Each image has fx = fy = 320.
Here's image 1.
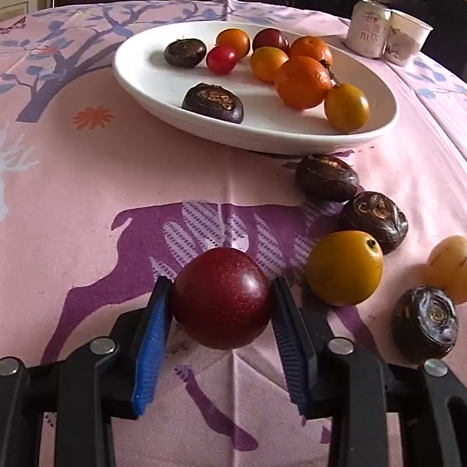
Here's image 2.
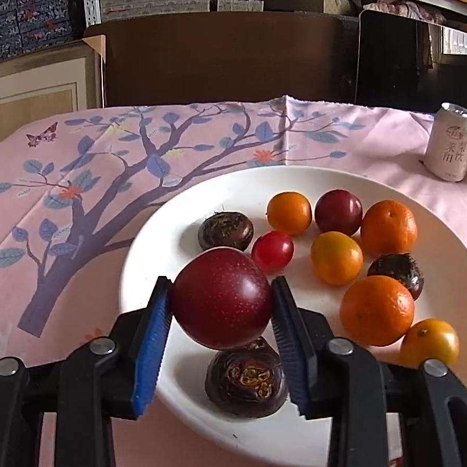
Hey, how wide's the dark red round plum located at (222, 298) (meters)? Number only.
0.035
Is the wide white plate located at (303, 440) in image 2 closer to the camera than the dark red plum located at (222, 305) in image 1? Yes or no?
No.
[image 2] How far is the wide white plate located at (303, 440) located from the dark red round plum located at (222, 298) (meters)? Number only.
0.093
